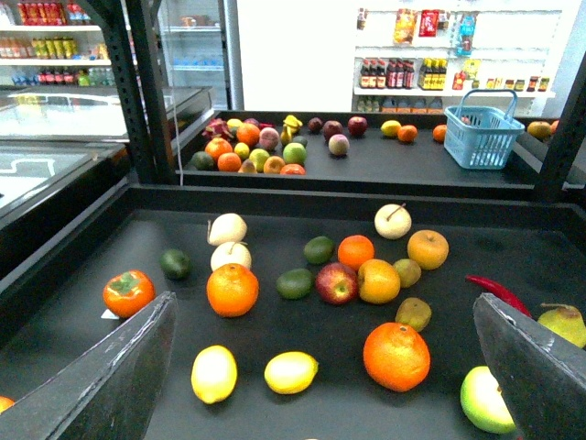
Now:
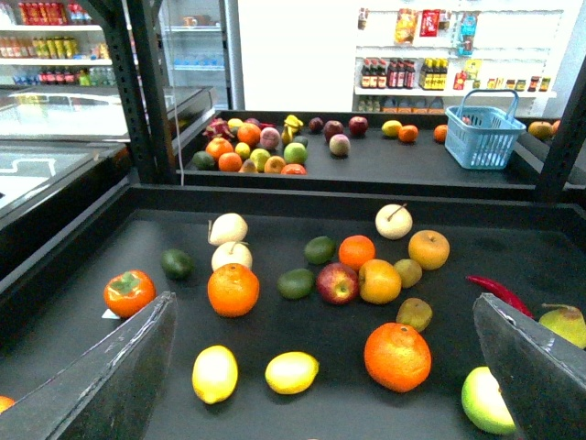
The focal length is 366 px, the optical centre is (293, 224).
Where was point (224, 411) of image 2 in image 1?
[223, 410]
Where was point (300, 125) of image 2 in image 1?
[299, 125]
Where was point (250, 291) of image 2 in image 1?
[249, 291]
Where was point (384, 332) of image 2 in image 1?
[383, 331]
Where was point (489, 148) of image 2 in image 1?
[488, 147]
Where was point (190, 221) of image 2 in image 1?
[189, 221]
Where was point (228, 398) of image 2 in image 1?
[227, 398]
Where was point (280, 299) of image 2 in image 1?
[279, 299]
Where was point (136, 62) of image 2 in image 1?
[135, 63]
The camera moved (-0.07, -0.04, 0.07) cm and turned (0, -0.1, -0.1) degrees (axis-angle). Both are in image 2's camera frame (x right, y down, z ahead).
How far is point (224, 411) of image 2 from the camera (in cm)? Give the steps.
Match in image 1: (223, 410)
Lens distortion: small
With the camera's turn undone = (223, 410) rotated by (0, 0.1, 0.1) degrees = (223, 410)
Parallax in x = 223 - 224 = -1 px, too small to triangulate
Depth by eye ~ 53.6 cm
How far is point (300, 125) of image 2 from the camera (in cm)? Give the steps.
Match in image 1: (299, 125)
Lens distortion: small
With the camera's turn undone = (299, 125) rotated by (0, 0.1, 0.1) degrees = (300, 125)
Parallax in x = 300 - 300 = 0 px, too small to triangulate
Depth by eye ~ 162.0 cm
